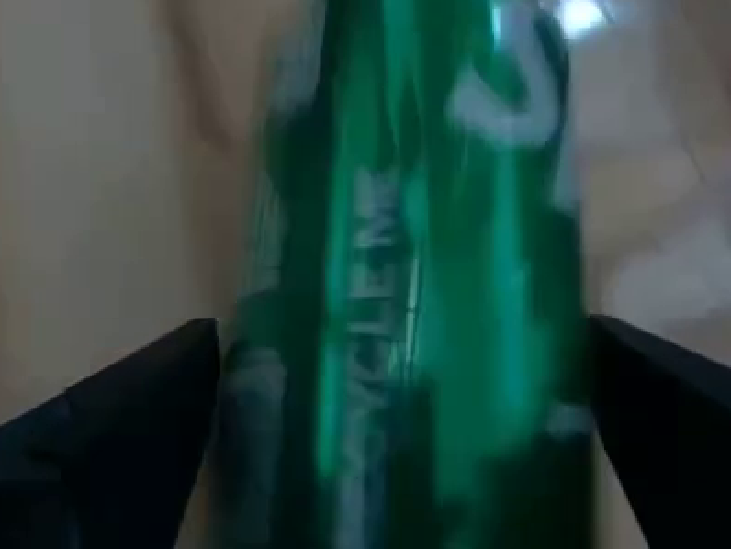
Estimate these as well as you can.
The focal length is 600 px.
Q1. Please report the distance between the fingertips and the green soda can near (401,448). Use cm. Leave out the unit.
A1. 3

